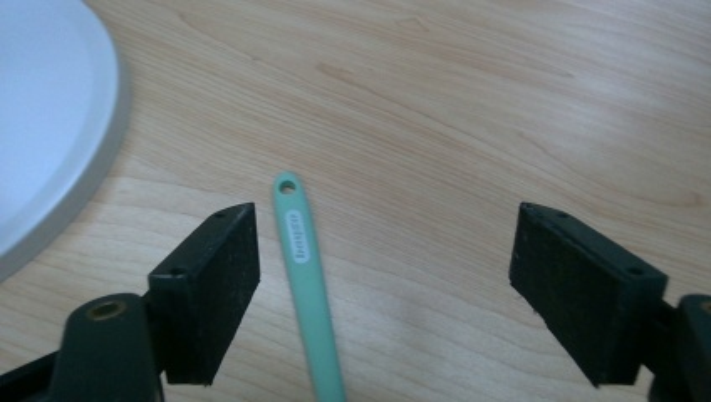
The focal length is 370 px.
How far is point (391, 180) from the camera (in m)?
0.18
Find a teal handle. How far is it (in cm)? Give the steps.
Position in the image: (294, 221)
Endpoints: (292, 291), (324, 284)
Apparent span = √((324 − 292)² + (291 − 284)²) = 33 px
True span ≈ 1.3 cm
Depth = focal length × true span ÷ apparent span = 370 × 1.3 ÷ 33 = 14.6 cm
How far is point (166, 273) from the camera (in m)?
0.06
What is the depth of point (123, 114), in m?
0.18
